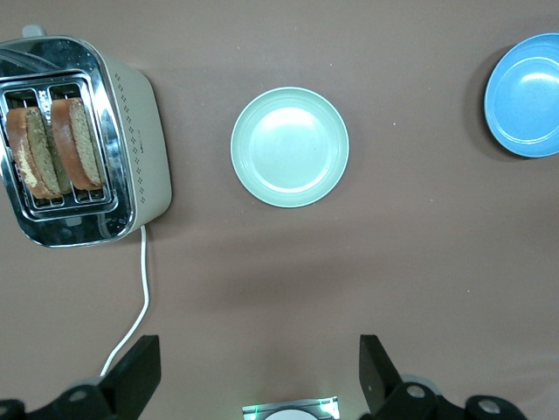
(1) tool tip to the toaster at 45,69, in tool frame
Tell me briefly.
Solution: 10.3 inches left, 8.2 inches up and 9.5 inches forward.
(2) tool tip to the slice at 79,152, in tool frame
Tell me briefly.
Solution: 8.5 inches left, 4.4 inches up and 8.7 inches forward.
